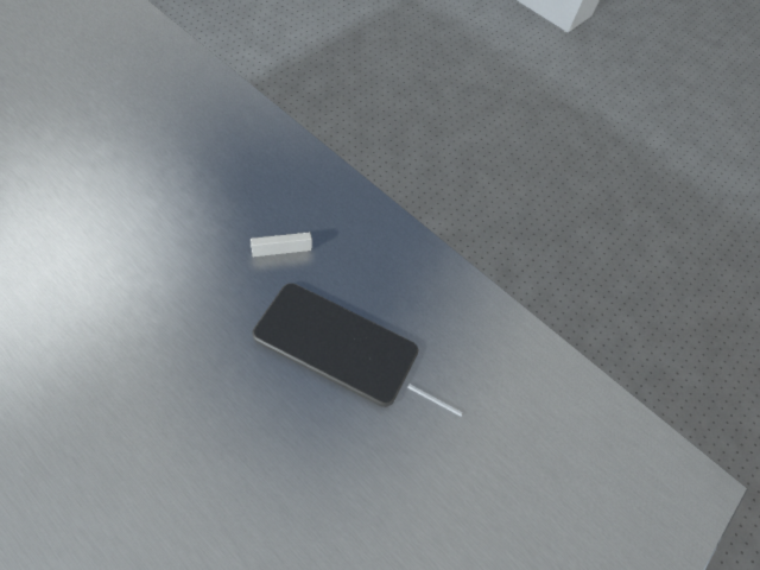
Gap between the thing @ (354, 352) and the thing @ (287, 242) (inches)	1.6
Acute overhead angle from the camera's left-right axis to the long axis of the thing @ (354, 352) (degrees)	26
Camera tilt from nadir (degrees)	32
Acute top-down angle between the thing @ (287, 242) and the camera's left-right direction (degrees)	13
